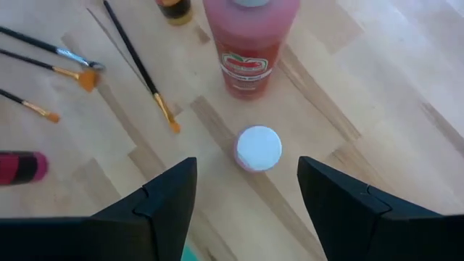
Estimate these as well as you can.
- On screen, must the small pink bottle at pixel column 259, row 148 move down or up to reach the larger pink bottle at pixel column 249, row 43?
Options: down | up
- up
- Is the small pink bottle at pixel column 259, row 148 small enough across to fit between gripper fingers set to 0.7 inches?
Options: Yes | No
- No
